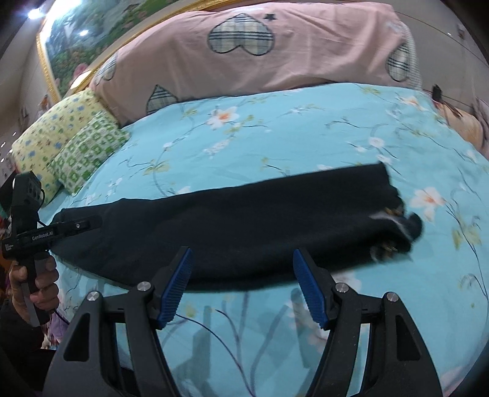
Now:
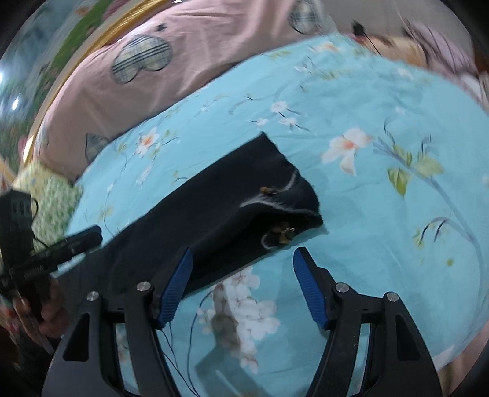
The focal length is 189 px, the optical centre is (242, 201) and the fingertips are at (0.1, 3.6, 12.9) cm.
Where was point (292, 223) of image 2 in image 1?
[397, 245]
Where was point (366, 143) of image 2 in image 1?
[442, 204]
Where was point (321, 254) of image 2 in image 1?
[404, 275]
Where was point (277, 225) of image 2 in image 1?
[385, 242]
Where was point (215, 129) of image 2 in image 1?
[312, 135]
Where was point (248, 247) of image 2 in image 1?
[357, 253]
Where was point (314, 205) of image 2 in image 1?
[417, 236]
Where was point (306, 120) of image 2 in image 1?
[397, 164]
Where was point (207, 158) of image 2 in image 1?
[302, 159]
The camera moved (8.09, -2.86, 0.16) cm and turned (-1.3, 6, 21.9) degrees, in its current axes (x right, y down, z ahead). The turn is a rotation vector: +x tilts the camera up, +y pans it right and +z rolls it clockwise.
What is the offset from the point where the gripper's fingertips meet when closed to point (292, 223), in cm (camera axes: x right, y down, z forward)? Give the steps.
Same point in image 1: (397, 245)
Lens distortion: too large to triangulate
Depth by eye ≈ 12.7 cm
Right of the camera = (x - centre x) × depth / focal length = (292 - 242) × 12.7 / 189 = 3.4 cm
Down from the camera = (y - centre y) × depth / focal length = (223 - 201) × 12.7 / 189 = 1.5 cm
From the fingertips = (right, down, depth) - fingertips = (3.4, 1.5, 12.7) - (0.1, 3.6, 12.9) = (3.3, -2.1, -0.2) cm
Between the fingers? no
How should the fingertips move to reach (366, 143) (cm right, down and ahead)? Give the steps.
Same point in image 1: (442, 204)
Lens distortion: too large to triangulate
Depth by eye ≈ 14.4 cm
Right of the camera ≈ 11.6 cm
Down from the camera ≈ -5.5 cm
From the fingertips = (right, down, depth) - fingertips = (11.6, -5.5, 14.4) - (0.1, 3.6, 12.9) = (11.5, -9.1, 1.5) cm
Between the fingers? no
